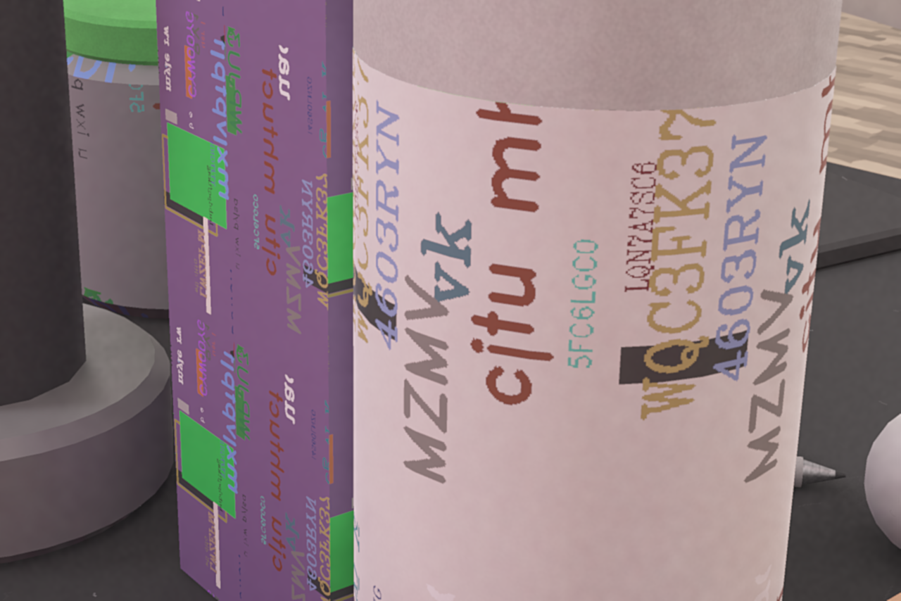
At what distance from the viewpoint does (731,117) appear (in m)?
0.283

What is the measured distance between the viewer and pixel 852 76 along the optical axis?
362.4 centimetres

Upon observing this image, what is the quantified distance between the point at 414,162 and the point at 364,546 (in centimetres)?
8.5

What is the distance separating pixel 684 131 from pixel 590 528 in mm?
73

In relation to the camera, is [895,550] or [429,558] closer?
[429,558]

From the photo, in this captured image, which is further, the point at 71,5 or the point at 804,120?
the point at 71,5

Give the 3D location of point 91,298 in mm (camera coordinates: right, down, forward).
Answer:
(-125, -1, 603)

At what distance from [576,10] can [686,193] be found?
0.119 ft

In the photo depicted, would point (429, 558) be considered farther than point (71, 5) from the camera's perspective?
No

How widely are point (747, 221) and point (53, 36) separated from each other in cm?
21.6

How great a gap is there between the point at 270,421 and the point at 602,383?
0.113 metres

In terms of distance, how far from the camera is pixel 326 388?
0.363m

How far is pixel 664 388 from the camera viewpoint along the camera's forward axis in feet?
0.975

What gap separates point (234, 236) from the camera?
382 mm

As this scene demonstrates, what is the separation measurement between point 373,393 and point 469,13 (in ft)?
0.261

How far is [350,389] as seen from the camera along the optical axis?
367 millimetres

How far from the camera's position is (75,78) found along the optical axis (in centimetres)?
57.4

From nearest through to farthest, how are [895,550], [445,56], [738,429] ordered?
[445,56]
[738,429]
[895,550]

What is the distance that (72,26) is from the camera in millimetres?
574

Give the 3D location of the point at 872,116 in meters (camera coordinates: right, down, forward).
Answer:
(0.812, -0.354, 3.328)

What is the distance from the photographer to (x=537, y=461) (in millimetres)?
302

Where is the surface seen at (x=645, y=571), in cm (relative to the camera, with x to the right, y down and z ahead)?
(3.5, 4.9, 31.0)

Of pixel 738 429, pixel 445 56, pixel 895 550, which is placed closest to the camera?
pixel 445 56
